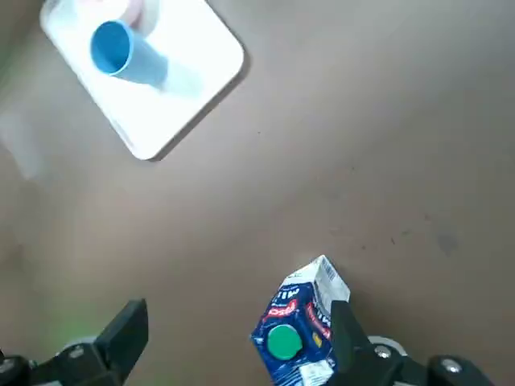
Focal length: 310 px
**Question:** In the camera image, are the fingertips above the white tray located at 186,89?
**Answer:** No.

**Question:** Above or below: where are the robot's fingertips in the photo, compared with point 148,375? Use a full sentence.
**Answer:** The robot's fingertips appear above point 148,375 in the photo.

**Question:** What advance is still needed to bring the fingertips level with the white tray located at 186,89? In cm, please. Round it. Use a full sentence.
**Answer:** The along-axis distance from the fingertips to the white tray located at 186,89 works out to 39cm.

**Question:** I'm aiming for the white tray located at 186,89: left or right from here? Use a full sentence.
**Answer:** The white tray located at 186,89 lies to the gripper's left.

